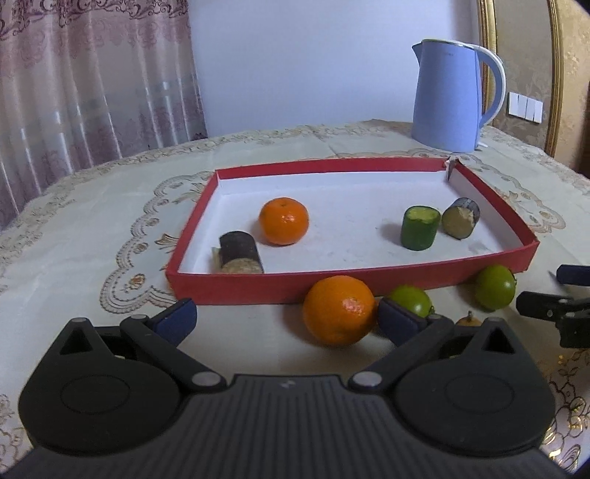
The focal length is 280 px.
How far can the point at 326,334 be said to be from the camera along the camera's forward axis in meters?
0.140

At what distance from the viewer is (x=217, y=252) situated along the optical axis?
20.1 cm

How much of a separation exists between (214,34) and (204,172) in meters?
0.976

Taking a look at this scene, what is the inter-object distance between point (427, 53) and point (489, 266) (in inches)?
17.95

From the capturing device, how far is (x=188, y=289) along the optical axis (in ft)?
0.591

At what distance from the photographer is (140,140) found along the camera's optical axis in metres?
0.877

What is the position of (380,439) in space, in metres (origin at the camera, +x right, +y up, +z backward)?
(0.018, -0.040, -0.040)

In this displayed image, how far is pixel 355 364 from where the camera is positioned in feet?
0.479

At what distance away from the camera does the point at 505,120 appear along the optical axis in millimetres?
722

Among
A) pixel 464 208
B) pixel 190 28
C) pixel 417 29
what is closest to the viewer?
pixel 464 208

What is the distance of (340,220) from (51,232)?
16.29 inches

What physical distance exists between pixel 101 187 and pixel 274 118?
887 mm

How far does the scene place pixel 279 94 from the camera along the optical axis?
1.074m

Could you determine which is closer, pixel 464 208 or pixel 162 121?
pixel 464 208

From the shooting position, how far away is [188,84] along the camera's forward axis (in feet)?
3.611

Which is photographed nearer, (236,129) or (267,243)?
(267,243)

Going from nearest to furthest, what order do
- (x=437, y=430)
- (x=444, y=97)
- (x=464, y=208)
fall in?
(x=437, y=430)
(x=464, y=208)
(x=444, y=97)

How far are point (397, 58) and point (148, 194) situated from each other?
103.5cm

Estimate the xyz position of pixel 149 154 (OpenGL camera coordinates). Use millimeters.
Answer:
(-305, 175, -538)

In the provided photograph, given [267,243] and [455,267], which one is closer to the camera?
[455,267]

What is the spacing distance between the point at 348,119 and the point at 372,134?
0.614m

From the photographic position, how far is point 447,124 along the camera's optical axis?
0.437 m

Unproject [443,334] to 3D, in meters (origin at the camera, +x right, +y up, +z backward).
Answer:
(0.052, -0.034, -0.077)
